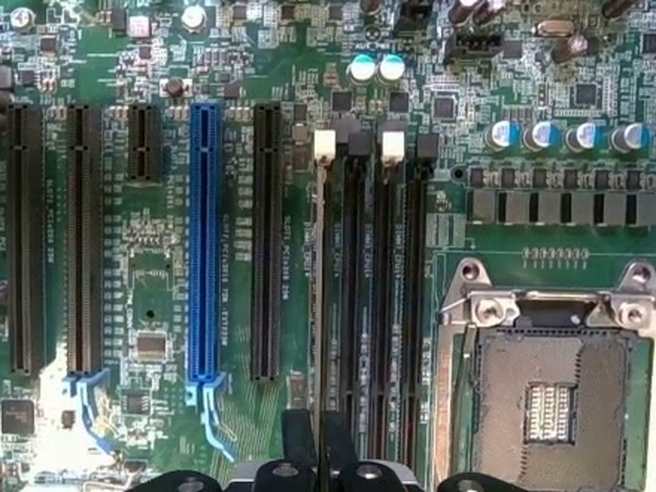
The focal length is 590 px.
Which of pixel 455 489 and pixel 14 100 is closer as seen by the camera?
pixel 455 489

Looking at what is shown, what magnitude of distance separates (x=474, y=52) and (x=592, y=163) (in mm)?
53

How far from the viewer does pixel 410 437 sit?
7.85 inches

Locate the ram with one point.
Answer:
(318, 334)

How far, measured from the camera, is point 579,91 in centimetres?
19.9

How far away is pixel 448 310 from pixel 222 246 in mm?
78

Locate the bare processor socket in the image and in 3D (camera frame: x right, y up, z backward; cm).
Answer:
(544, 403), at (7.2, -5.2, -20.2)

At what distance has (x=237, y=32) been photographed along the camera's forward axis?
19.3 centimetres

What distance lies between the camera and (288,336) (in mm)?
198

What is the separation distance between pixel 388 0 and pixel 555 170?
7.8 cm

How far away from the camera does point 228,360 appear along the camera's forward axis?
19.8cm

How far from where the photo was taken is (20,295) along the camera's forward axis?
0.185 metres

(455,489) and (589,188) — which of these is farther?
(589,188)

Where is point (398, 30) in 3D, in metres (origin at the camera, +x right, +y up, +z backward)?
(0.023, 0.070, -0.195)

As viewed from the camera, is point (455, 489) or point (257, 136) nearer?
point (455, 489)

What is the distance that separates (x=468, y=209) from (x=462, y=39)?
54 millimetres

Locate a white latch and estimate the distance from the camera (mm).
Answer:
(324, 145), 178 mm

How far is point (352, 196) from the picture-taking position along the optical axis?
193 mm

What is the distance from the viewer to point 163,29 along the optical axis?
0.191 meters

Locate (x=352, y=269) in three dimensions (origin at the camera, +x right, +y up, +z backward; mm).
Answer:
(8, -8, -196)
